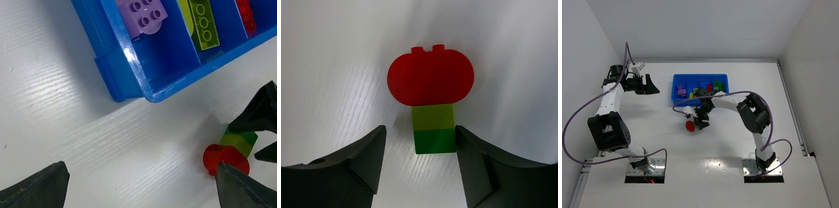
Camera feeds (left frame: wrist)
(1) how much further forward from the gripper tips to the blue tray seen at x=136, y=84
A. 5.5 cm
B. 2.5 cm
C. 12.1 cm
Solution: C.
